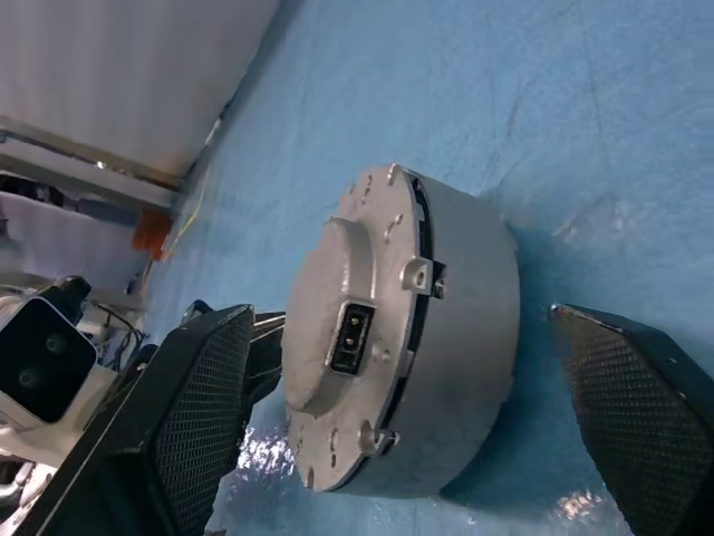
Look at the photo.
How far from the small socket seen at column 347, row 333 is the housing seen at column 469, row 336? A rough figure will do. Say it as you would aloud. Three centimetres
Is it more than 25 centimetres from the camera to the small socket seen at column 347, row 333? No
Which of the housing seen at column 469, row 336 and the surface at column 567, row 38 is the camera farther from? The surface at column 567, row 38
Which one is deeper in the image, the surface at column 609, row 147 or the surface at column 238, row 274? The surface at column 238, row 274
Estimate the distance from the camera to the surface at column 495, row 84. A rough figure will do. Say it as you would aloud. Seventeen centimetres
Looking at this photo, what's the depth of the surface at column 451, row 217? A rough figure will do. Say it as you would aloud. Eleven centimetres
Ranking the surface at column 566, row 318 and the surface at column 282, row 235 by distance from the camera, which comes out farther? The surface at column 282, row 235
